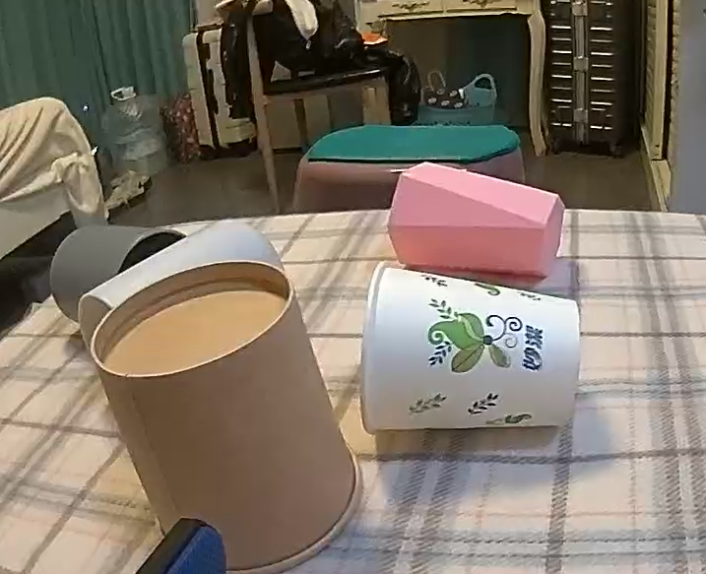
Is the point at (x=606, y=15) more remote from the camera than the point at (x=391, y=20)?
Nope.
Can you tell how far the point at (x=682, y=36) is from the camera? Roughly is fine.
38 inches.
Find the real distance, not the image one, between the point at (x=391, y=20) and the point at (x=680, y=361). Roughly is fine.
92 inches.
